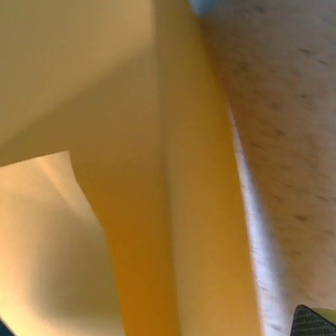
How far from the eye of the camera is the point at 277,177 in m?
0.177

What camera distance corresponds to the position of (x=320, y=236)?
15.9 centimetres

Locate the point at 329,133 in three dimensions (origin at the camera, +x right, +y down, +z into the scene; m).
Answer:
(0.059, -0.013, 0.148)

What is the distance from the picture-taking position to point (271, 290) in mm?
192

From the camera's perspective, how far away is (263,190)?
0.188m

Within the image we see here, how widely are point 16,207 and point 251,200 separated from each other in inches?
4.94

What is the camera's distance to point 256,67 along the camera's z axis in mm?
180

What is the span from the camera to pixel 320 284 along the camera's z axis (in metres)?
0.162

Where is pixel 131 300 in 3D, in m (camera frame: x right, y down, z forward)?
(-0.009, 0.033, 0.095)

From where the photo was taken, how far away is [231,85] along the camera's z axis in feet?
0.653

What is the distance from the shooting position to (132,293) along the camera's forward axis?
0.095 metres

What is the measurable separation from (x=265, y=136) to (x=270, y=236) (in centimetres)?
4.7

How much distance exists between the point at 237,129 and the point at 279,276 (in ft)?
0.243

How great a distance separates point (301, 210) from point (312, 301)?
0.130 feet

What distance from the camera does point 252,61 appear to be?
0.597ft

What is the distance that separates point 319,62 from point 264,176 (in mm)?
58

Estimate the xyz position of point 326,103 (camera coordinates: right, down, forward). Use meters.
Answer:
(0.057, -0.023, 0.147)
